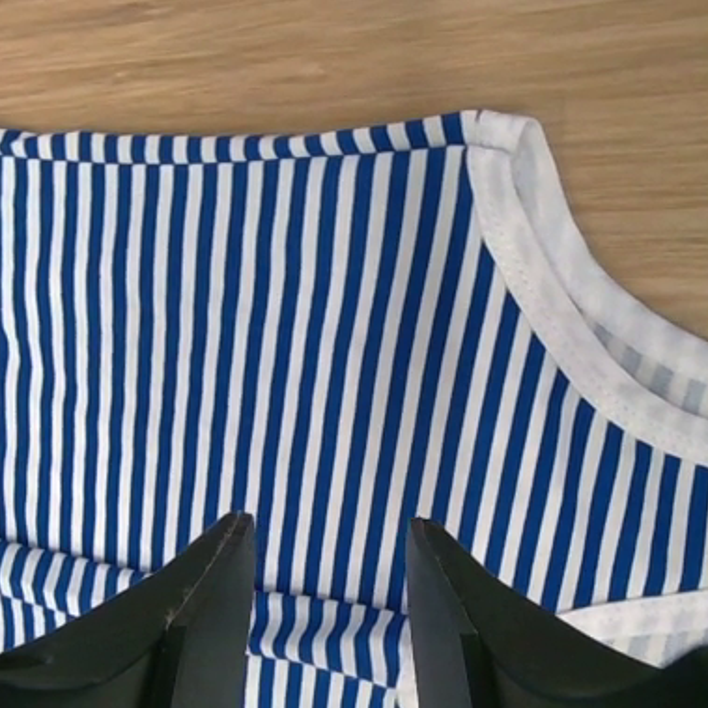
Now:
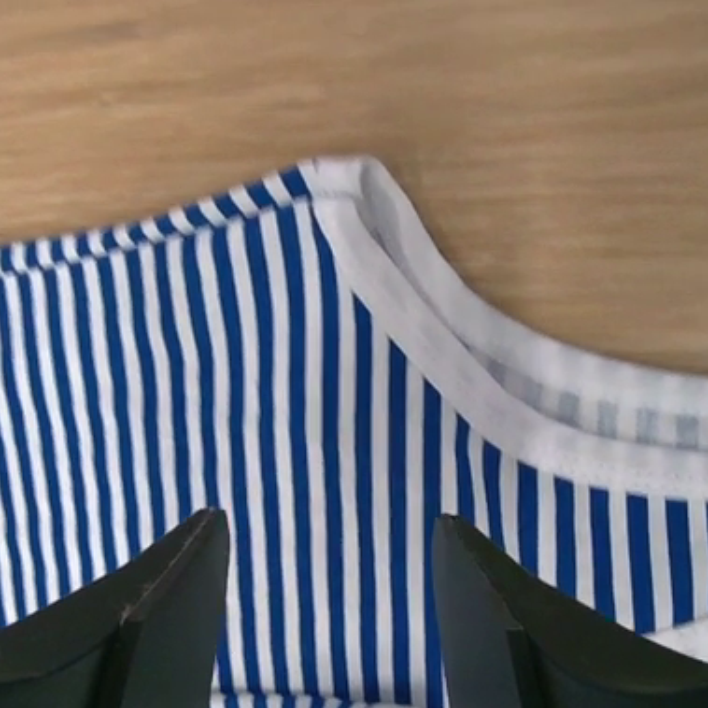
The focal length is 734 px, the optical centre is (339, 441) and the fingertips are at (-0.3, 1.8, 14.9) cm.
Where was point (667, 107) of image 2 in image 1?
[628, 77]
